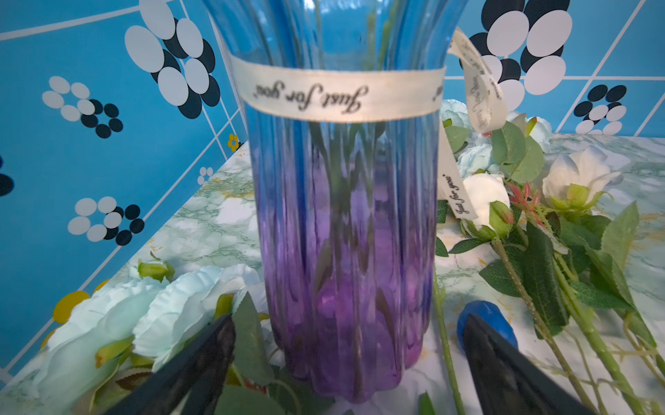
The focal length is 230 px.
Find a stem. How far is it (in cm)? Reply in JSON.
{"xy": [541, 326], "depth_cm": 17.0}
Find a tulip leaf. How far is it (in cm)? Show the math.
Position in the image: (523, 170)
Edges: (512, 179), (540, 147)
Span in pixels = sqrt((540 - 512)^2 + (179 - 147)^2) = 43 px
Real span: about 4.0 cm
Depth = focal length * real span / span in pixels = 230 * 4.0 / 43 = 21.4 cm
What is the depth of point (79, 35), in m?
0.226
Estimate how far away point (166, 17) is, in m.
0.308
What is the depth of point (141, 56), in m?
0.283
